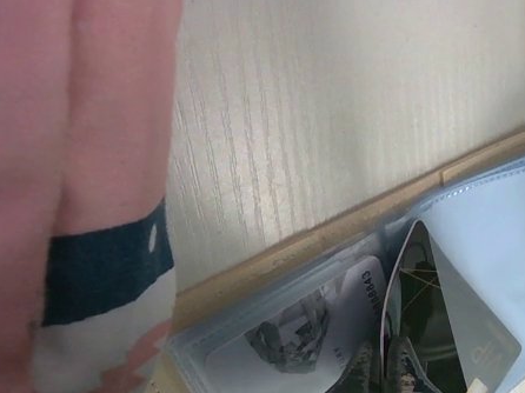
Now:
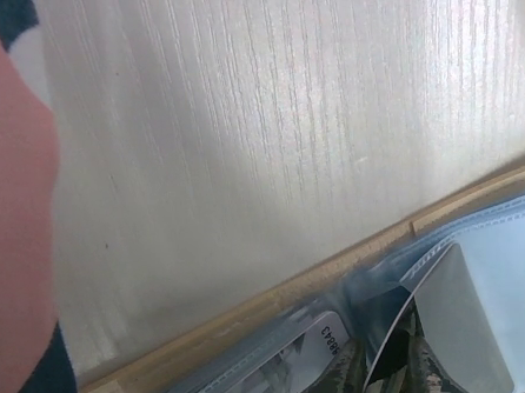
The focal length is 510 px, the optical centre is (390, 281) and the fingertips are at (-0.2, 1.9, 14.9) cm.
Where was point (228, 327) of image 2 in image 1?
[273, 265]
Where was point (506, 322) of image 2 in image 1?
[522, 283]
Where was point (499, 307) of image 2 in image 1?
[514, 266]
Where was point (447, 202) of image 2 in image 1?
[472, 156]
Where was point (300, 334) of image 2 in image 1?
[341, 274]
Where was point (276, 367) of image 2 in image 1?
[315, 303]
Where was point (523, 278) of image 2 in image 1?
out of view
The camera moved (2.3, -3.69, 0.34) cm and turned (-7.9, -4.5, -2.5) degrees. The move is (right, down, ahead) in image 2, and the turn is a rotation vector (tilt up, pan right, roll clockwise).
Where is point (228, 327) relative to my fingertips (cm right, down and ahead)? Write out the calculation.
Match in image 1: (273, 265)
Lens distortion: small
With the camera's turn undone = (273, 265) rotated by (7.9, 4.5, 2.5) degrees = (316, 190)
Parallax in y = 190 - 327 = -137 px
Pixels from centre = 190 - 281 = -91 px
Depth = (focal length · move down - pixels from centre · move ahead) / parallax = (510 · (-3.69) - (-91) · 0.34) / (-137) = (-1881.9 - (-30.94)) / (-137) = -1850.96 / (-137) = 13.5 cm
Right of the camera = (x - centre x) · depth / focal length = (228 - 390) · 13.5 / 510 = -4.3 cm
Down from the camera = (y - centre y) · depth / focal length = (327 - 281) · 13.5 / 510 = 1.2 cm
From the fingertips = (right, down, depth) - fingertips = (-4.3, 1.2, 13.5) - (-0.2, 1.9, 14.9) = (-4.1, -0.7, -1.4) cm
If I closed now, would that point be between the fingertips? maybe
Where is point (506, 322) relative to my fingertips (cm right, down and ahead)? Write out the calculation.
Match in image 1: (522, 283)
Lens distortion: small
With the camera's turn undone = (522, 283) rotated by (7.9, 4.5, 2.5) degrees = (568, 218)
Parallax in y = 218 - 322 = -104 px
Pixels from centre = 218 - 281 = -63 px
Depth = (focal length · move down - pixels from centre · move ahead) / parallax = (510 · (-3.69) - (-63) · 0.34) / (-104) = (-1881.9 - (-21.42)) / (-104) = -1860.48 / (-104) = 17.9 cm
Right of the camera = (x - centre x) · depth / focal length = (506 - 390) · 17.9 / 510 = 4.1 cm
Down from the camera = (y - centre y) · depth / focal length = (322 - 281) · 17.9 / 510 = 1.4 cm
From the fingertips = (right, down, depth) - fingertips = (4.1, 1.4, 17.9) - (-0.2, 1.9, 14.9) = (4.3, -0.5, 3.0) cm
If I closed now, would that point be between the fingertips? no
